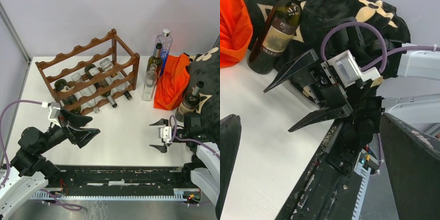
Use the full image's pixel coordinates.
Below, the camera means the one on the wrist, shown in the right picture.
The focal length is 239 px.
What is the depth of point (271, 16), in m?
0.563
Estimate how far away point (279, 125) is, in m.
0.558
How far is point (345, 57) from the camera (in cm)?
37.9
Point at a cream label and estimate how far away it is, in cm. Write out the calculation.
Location: (281, 26)
Endpoints: (267, 32), (288, 42)
Apparent span = sqrt((288 - 267)^2 + (42 - 32)^2) = 23 px
Actual span ≈ 5.6 cm
Distance from the camera = focal length * actual span / apparent span = 239 * 5.6 / 23 = 58.2 cm
